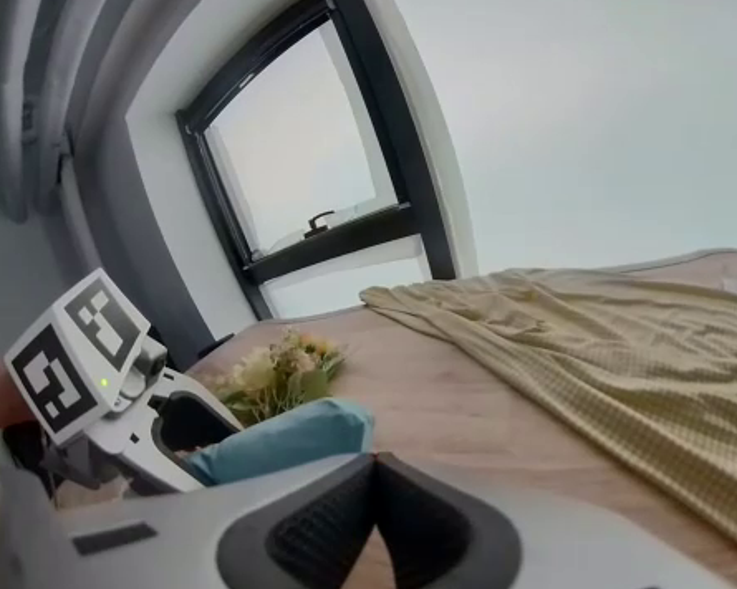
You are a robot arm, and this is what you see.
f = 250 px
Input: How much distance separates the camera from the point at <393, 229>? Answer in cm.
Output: It's 82.8 cm away.
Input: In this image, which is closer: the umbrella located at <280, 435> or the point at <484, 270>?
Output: The umbrella located at <280, 435>, by the look of it.
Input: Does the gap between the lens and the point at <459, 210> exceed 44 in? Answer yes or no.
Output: No
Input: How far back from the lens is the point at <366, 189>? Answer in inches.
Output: Estimated at 34.6 in.
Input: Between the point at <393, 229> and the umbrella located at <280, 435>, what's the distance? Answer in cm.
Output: Estimated: 76.1 cm.
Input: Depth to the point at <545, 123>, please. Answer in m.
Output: Its depth is about 0.572 m.
